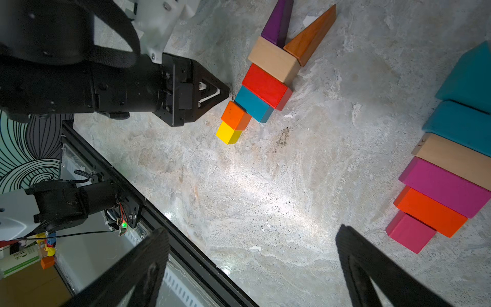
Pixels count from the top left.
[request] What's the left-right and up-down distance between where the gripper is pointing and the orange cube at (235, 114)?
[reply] Move 0.9 inches left and 0.9 inches up.
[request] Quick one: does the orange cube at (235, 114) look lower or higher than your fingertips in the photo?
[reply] In the photo, the orange cube at (235, 114) appears higher than the fingertips.
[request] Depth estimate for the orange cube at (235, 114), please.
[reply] Its depth is about 9.6 inches.
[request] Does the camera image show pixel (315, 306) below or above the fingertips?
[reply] In the camera image, pixel (315, 306) is below the fingertips.
